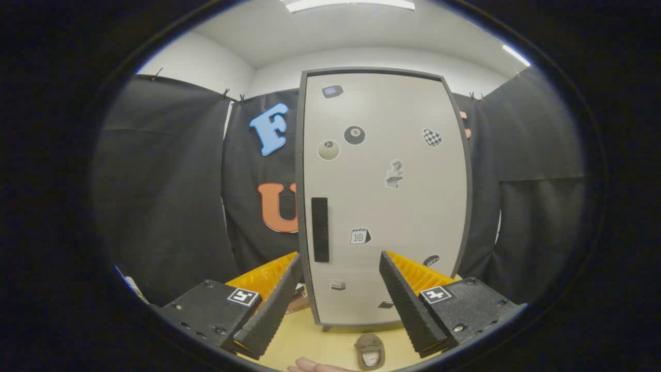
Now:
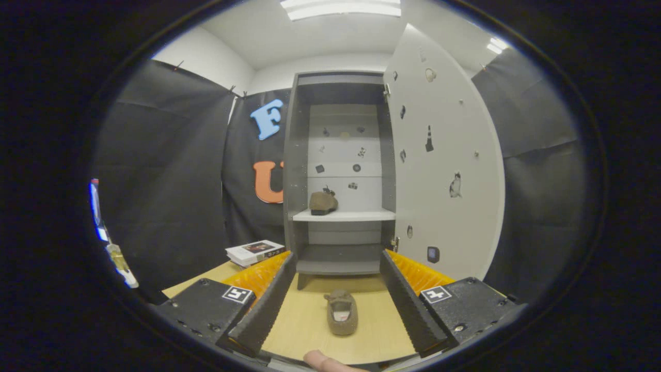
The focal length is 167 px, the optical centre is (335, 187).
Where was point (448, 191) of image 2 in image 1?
hidden
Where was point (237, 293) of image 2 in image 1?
on the gripper
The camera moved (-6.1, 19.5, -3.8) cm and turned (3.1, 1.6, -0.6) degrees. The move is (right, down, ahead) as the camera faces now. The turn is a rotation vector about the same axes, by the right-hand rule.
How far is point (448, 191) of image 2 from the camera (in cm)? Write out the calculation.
In image 1: hidden, so can't triangulate
Depth ≈ 24.2 cm
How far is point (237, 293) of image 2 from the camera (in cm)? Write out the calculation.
In image 1: it moves with the camera, so can't triangulate
Depth ≈ 5.9 cm
